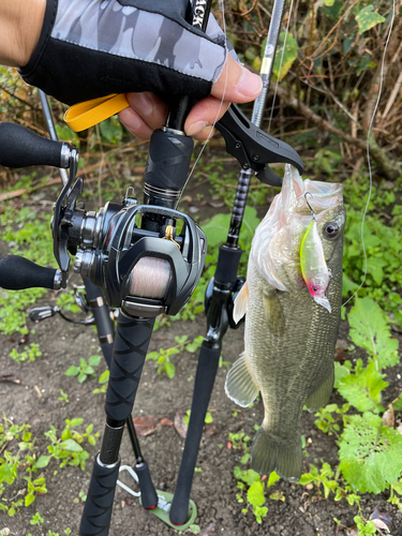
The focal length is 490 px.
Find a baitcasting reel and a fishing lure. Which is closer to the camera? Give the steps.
Baitcasting reel: at (131, 252), depth: about 27.1 cm
Fishing lure: at (314, 262), depth: about 34.9 cm
Depths: 27.1 < 34.9
Closer to the camera: baitcasting reel
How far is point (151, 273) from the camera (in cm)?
27.8
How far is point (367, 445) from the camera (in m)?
0.47
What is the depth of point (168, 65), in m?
0.28
